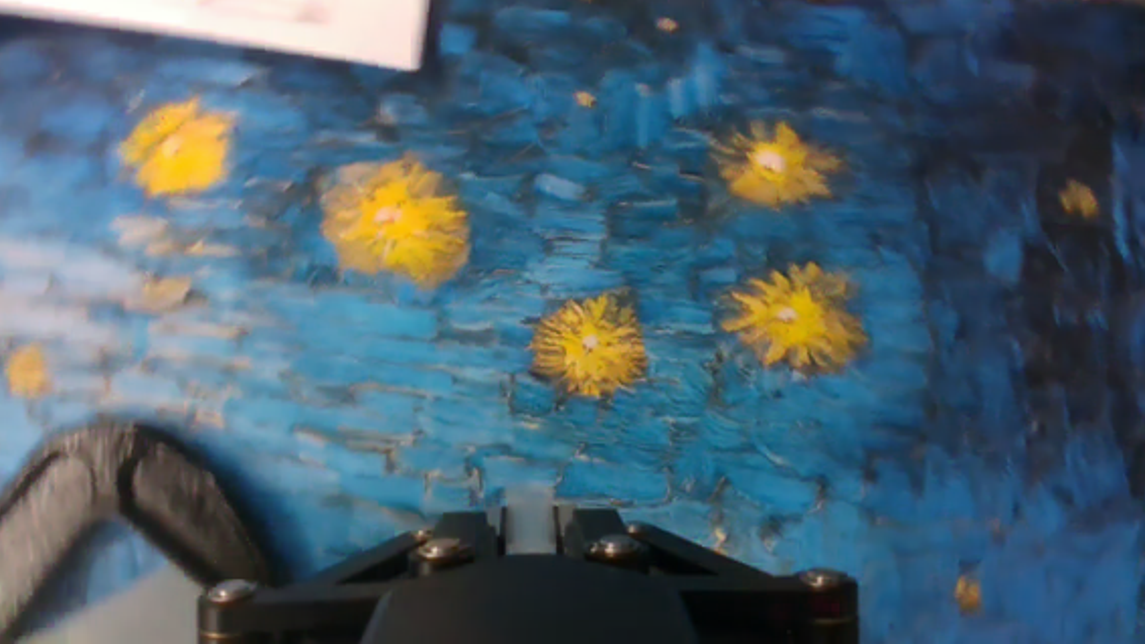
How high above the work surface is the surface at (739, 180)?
about 0.0cm

